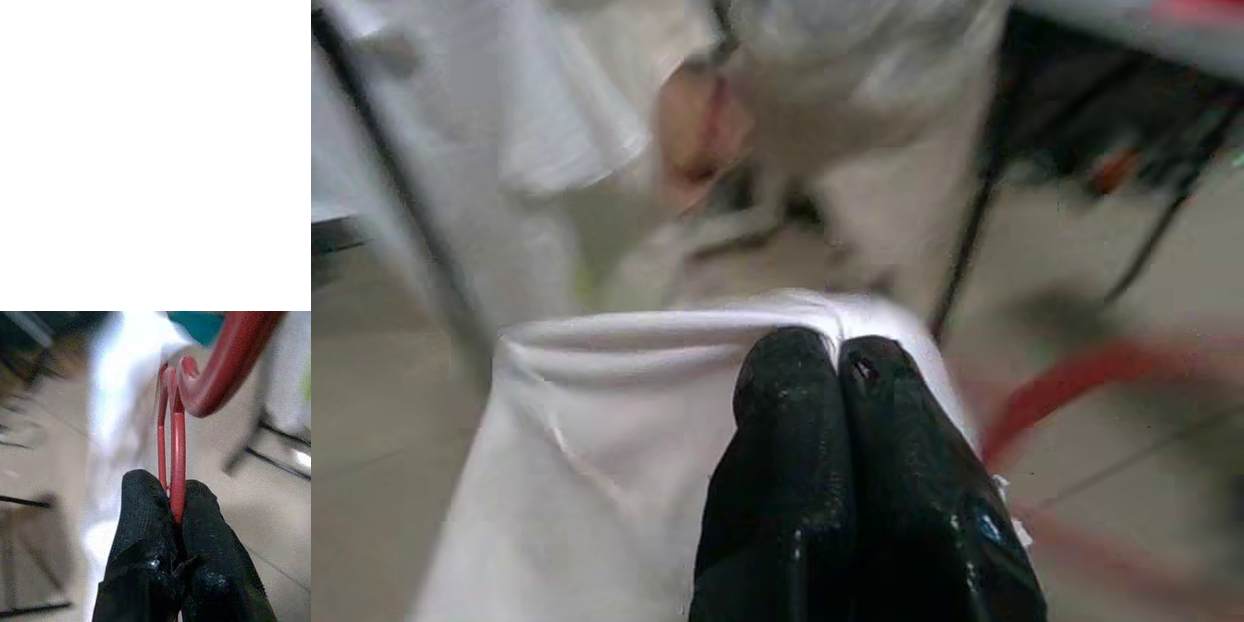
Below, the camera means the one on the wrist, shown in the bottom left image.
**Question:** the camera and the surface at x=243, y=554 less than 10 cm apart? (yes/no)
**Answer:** yes

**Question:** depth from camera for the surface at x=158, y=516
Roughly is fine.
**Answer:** It's about 7 cm away.

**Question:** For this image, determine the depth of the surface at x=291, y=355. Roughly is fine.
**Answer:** The surface at x=291, y=355 sits about 64 cm away.

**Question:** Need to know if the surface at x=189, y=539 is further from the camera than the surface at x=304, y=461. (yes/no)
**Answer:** no

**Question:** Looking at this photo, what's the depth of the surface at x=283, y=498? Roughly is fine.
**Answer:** It's about 87 cm away.

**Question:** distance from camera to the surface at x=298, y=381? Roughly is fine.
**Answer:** I'd estimate 65 cm.

